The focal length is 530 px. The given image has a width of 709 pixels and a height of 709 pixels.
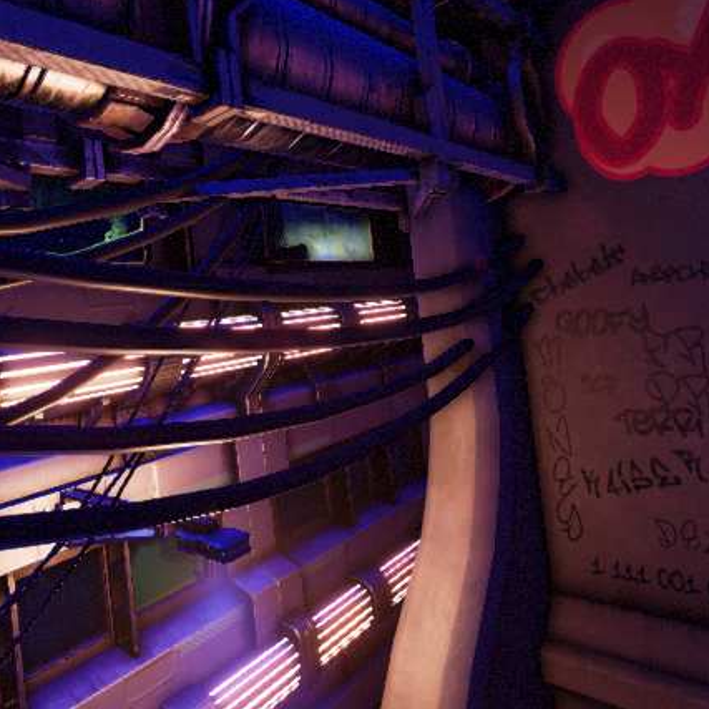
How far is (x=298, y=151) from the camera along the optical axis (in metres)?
4.92

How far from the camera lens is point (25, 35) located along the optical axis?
254 cm

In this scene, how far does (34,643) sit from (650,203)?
943cm

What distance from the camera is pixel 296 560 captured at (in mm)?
9312

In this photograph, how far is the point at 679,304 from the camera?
6683 mm

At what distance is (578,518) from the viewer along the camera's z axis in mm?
8247

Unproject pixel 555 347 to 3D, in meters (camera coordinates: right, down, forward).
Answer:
(3.17, -0.13, 8.02)

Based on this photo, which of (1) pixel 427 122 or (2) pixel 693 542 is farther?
(2) pixel 693 542

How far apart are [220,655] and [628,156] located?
890 centimetres

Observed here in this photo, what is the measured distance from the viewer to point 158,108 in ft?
12.1

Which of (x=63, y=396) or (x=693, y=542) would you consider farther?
(x=693, y=542)

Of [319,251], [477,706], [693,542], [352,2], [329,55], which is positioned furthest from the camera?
[319,251]

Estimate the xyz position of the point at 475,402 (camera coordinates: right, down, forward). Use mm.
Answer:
(1700, 617, 7259)

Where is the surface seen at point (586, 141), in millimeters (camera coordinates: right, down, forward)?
(3443, -3147, 7131)

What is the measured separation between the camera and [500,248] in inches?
300

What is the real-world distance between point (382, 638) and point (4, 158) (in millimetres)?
10062

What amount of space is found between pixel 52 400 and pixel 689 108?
25.3 ft

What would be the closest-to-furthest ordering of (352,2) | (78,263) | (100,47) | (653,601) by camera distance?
(100,47)
(78,263)
(352,2)
(653,601)

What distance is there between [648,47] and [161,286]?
6.95m

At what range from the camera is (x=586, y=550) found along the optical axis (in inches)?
324

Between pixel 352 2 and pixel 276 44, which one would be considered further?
pixel 352 2

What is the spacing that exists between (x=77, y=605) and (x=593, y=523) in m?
7.05

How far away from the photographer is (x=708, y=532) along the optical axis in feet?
22.9
